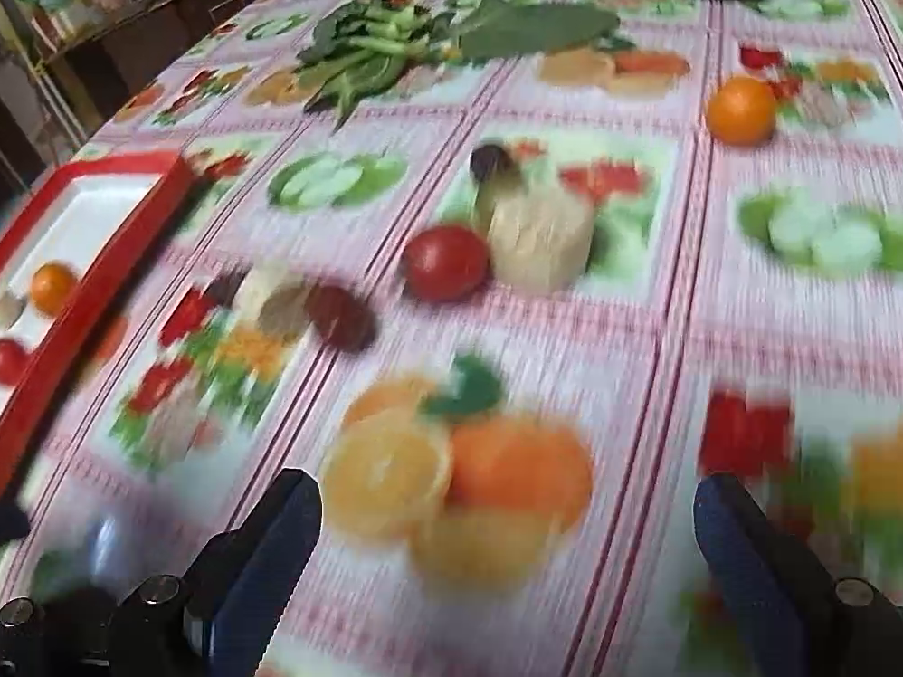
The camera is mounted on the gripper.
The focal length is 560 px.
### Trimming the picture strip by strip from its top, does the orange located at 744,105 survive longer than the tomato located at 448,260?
no

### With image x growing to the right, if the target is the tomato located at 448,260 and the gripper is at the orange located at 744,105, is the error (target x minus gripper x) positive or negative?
negative

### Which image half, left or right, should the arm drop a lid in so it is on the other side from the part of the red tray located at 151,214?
right

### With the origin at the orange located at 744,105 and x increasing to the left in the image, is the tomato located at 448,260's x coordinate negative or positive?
positive

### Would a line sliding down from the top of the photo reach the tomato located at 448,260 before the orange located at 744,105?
no

